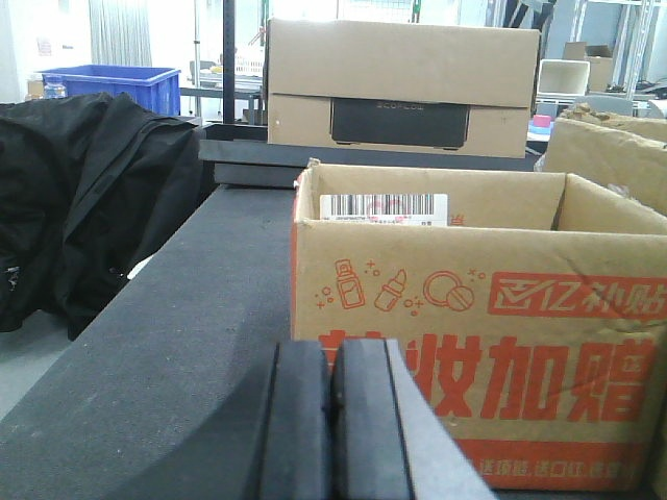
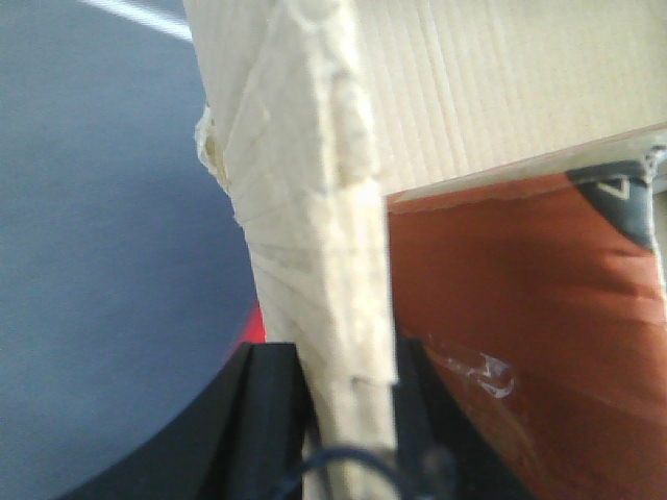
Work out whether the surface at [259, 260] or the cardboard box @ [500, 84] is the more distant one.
The cardboard box @ [500, 84].
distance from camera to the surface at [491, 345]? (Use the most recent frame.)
About 155 mm.
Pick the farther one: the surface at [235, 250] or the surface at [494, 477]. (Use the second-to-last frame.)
The surface at [235, 250].
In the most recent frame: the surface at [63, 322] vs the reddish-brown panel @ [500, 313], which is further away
The surface at [63, 322].
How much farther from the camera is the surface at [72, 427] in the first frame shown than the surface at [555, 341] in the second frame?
235 mm.
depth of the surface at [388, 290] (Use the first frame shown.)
About 274 mm.
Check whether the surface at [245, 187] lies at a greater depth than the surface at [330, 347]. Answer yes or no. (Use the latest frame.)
Yes.
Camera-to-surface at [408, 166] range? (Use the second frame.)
About 269 mm.
